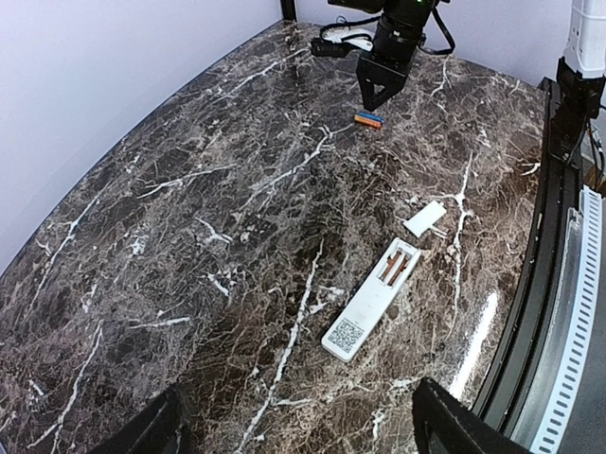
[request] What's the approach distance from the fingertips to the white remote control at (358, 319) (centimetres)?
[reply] 18.8
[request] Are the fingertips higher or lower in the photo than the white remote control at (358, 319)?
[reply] lower
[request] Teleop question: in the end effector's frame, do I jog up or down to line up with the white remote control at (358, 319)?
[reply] down
